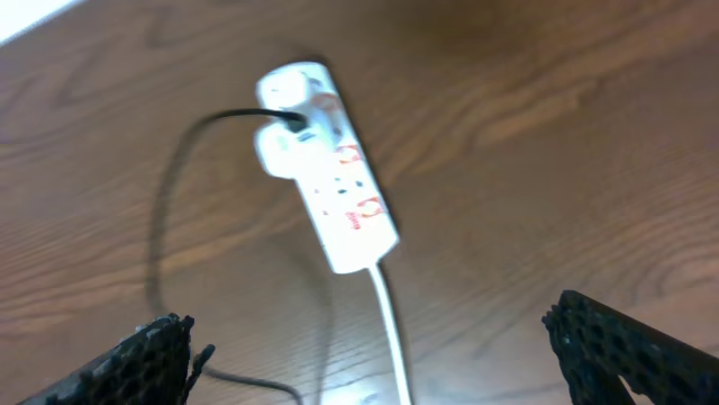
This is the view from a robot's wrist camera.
Compute the depth of the black plug at (287, 116) in camera coordinates. (Unit: inches) Roughly is fine.
Around 12 in.
camera to the socket at (331, 169) distance pls
(Unit: inches) Roughly is fine.
Around 14 in.
How far back from the lens is the spot at (467, 302)? (Unit: inches) Roughly is fine.
Around 13 in.
From this vantage point, how far off is the spot at (680, 284)? (Unit: inches) Roughly is fine.
Around 12 in.
